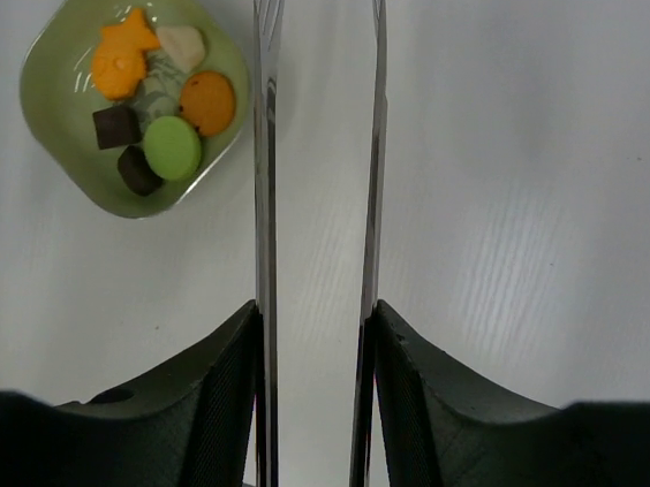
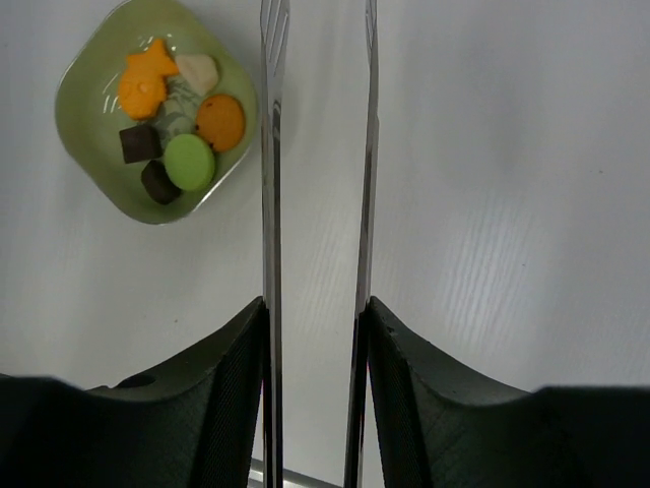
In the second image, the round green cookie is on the left.
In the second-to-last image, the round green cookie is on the left.
